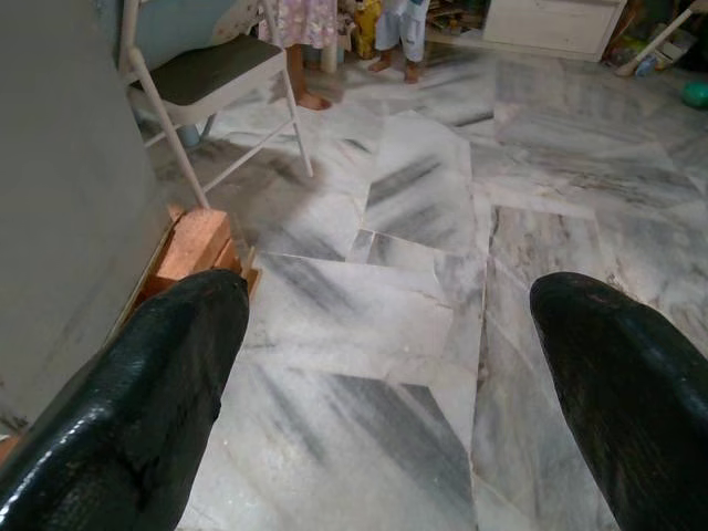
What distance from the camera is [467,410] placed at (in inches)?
35.98

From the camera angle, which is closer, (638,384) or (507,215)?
(638,384)

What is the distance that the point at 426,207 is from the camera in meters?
1.336

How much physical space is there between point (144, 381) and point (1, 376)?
62.2 cm

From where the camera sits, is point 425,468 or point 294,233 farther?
point 294,233

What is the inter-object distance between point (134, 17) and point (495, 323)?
0.960 meters

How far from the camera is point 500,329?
105.5 centimetres

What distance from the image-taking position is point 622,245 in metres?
1.284

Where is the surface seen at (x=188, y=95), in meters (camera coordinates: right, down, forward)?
(-0.346, -0.346, 0.927)

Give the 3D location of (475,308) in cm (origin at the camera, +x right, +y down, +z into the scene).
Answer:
(29.2, 11.2, 109.1)

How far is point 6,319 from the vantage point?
20.66 inches

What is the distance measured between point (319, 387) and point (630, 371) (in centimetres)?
90.3

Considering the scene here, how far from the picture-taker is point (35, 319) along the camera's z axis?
57.1cm

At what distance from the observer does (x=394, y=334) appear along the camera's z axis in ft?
3.363

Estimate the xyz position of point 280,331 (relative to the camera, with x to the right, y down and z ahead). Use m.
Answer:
(-0.168, 0.156, 1.014)

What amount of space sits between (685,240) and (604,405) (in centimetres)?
155.7

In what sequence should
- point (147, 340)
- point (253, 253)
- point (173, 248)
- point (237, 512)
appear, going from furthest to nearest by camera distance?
point (253, 253) > point (173, 248) > point (237, 512) > point (147, 340)

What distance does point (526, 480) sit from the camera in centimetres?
83.2

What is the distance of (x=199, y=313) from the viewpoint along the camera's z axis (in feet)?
0.249

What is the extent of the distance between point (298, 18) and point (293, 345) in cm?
109.5

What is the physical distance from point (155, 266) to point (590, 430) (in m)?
0.899

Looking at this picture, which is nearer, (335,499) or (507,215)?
(335,499)

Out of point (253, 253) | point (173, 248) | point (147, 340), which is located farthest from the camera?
point (253, 253)
